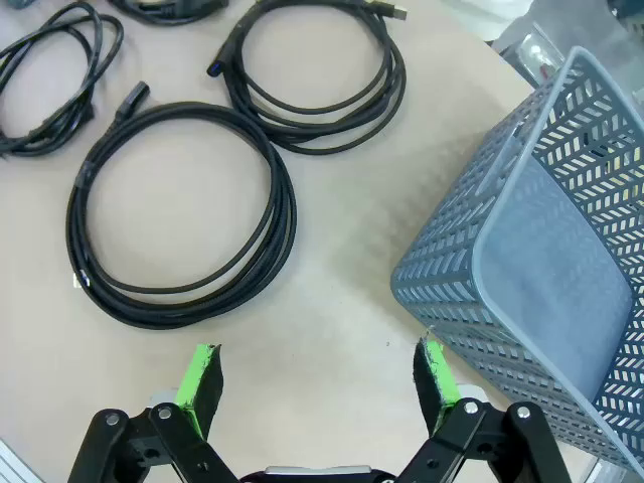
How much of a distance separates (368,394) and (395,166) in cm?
17.8

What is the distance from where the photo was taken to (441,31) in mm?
314

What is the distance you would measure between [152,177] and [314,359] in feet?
0.58

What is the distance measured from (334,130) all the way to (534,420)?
0.764ft

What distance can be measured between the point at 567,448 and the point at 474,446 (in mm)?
328

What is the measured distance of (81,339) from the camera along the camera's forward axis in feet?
0.71

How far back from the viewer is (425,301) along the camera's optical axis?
215 mm

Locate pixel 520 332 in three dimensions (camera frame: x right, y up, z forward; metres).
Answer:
(0.090, -0.038, 0.144)

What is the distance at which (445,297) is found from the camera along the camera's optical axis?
0.601 ft

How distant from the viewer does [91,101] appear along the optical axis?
0.748 ft

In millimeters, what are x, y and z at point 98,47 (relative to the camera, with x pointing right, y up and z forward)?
(-181, 163, 221)

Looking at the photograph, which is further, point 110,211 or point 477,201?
point 110,211

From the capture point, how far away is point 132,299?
0.744 ft

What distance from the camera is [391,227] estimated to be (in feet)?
0.89

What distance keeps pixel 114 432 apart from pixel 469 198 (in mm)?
212

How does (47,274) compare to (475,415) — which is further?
(47,274)

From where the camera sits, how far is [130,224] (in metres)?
0.24

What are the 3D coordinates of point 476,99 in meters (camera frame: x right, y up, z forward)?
(0.149, 0.145, 0.308)

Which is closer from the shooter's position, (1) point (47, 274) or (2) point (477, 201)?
(2) point (477, 201)

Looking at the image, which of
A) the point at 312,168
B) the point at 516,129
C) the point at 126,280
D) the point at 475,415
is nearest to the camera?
the point at 475,415

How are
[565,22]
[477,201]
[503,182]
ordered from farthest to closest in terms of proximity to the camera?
1. [565,22]
2. [477,201]
3. [503,182]

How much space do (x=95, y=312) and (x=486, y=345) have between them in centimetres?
26.1

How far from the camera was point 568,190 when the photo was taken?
1.011ft
